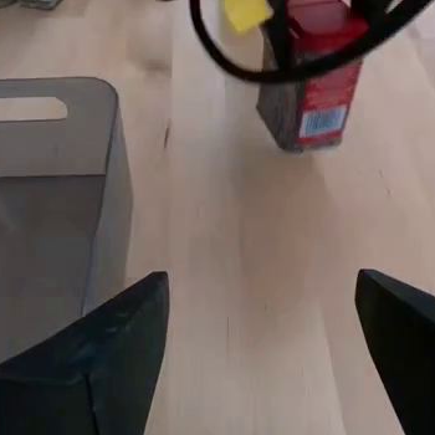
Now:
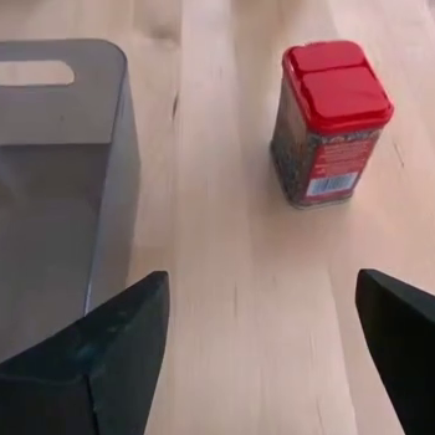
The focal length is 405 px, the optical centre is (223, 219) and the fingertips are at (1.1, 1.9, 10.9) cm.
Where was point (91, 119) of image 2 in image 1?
[85, 151]
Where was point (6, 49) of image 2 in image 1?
[1, 86]
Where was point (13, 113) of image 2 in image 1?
[7, 147]
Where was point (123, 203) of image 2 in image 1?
[117, 228]
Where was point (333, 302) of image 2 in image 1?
[320, 314]
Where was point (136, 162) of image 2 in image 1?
[129, 191]
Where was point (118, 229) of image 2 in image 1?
[113, 253]
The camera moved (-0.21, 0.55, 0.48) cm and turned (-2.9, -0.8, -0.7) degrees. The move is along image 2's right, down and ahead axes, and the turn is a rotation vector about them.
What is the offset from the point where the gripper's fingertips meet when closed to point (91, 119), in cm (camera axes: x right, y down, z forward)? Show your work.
In image 1: (85, 151)
Lens distortion: small
With the camera's turn undone = (85, 151) rotated by (2.9, 0.8, 0.7) degrees = (91, 128)
Disparity in y = 128 - 119 = 9 px, too small to triangulate
Depth ≈ 28.1 cm
Right of the camera = (x - centre x) * depth / focal length = (91 - 223) * 28.1 / 405 = -9.2 cm
Down from the camera = (y - centre y) * depth / focal length = (119 - 219) * 28.1 / 405 = -6.9 cm
From the fingertips = (right, down, depth) - fingertips = (-9.2, -6.9, 28.1) - (1.1, 1.9, 10.9) = (-10.3, -8.8, 17.2) cm
Between the fingers? no
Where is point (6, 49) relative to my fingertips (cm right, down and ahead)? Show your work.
In image 1: (1, 86)
Lens distortion: small, but the parallax is too slight for a reliable depth
Depth ≈ 23.5 cm
Right of the camera ≈ -12.7 cm
Down from the camera ≈ -10.0 cm
From the fingertips = (right, down, depth) - fingertips = (-12.7, -10.0, 23.5) - (1.1, 1.9, 10.9) = (-13.8, -11.9, 12.6) cm
Between the fingers? no
